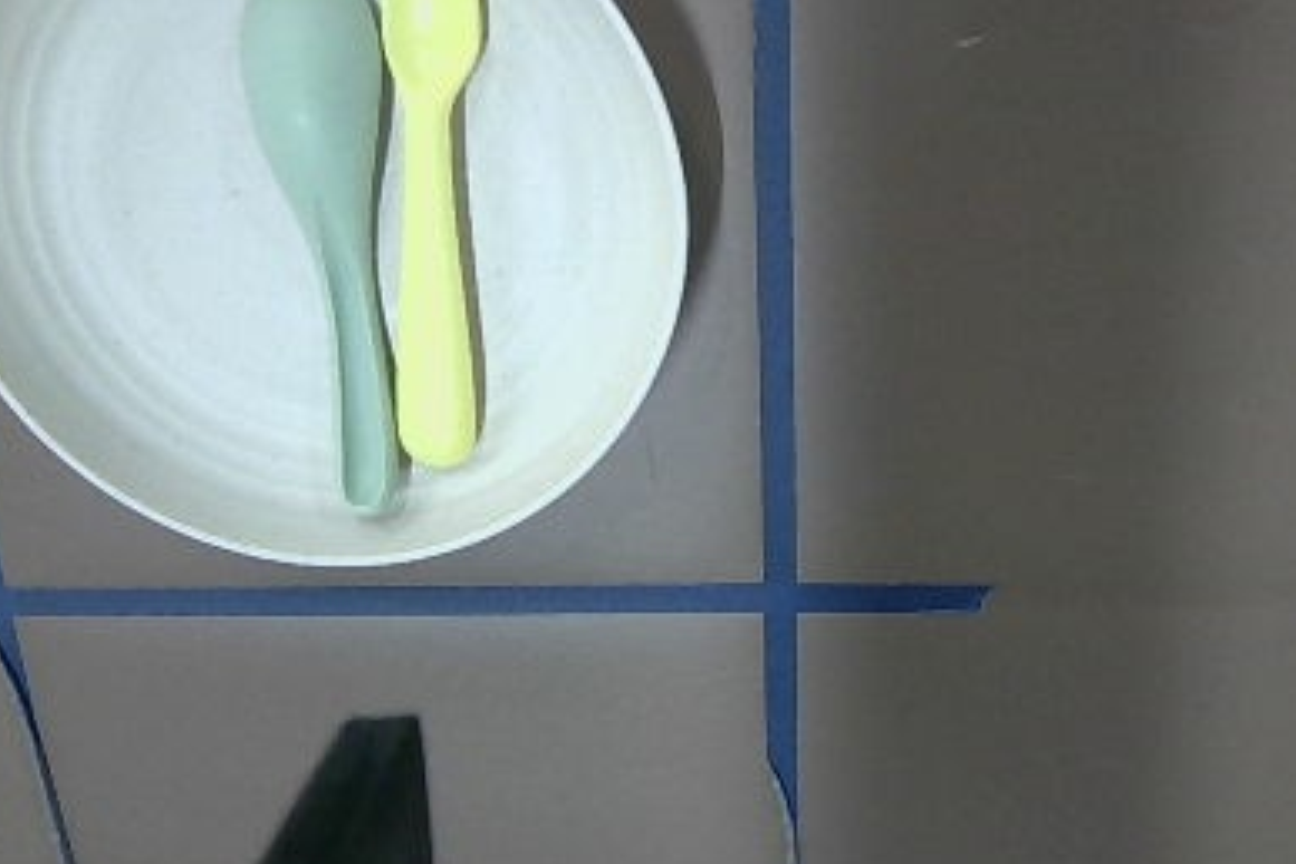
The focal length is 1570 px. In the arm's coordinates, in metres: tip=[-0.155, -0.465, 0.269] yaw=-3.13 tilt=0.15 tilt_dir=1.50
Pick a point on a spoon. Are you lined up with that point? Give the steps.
Spoon: at (309, 45)
Going straight down, the gripper lands at: (858, 154)
Gap right in the picture ~ -0.138 m
Gap up in the picture ~ 0.033 m
Picture right, in the arm's axes = (cos(yaw), sin(yaw)) = (cos(-3.13), sin(-3.13)) = (-1.000, -0.012)
Picture up, in the arm's axes = (-sin(yaw), cos(yaw)) = (0.012, -1.000)
Move = gap right * picture right + gap up * picture up = -0.138 * (-1.000, -0.012) + 0.033 * (0.012, -1.000) = (0.138, -0.031) m
Target = tip + move = (-0.155, -0.465) + (0.138, -0.031) = (-0.017, -0.496) m
Distance to move = sqrt(0.138**2 + (-0.031)**2) = 0.141 m
Lined up (within 0.02 m)? 0.141 >= 0.02, so no
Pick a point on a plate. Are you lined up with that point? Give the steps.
Plate: at (118, 252)
Going straight down, the gripper lands at: (858, 154)
Gap right in the picture ~ -0.200 m
Gap up in the picture ~ -0.024 m
Picture right, in the arm's axes = (cos(yaw), sin(yaw)) = (cos(-3.13), sin(-3.13)) = (-1.000, -0.012)
Picture up, in the arm's axes = (-sin(yaw), cos(yaw)) = (0.012, -1.000)
Move = gap right * picture right + gap up * picture up = -0.200 * (-1.000, -0.012) + (-0.024) * (0.012, -1.000) = (0.200, 0.026) m
Target = tip + move = (-0.155, -0.465) + (0.200, 0.026) = (0.045, -0.439) m
Distance to move = sqrt(0.200**2 + 0.026**2) = 0.202 m
Lined up (within 0.02 m)? 0.202 >= 0.02, so no
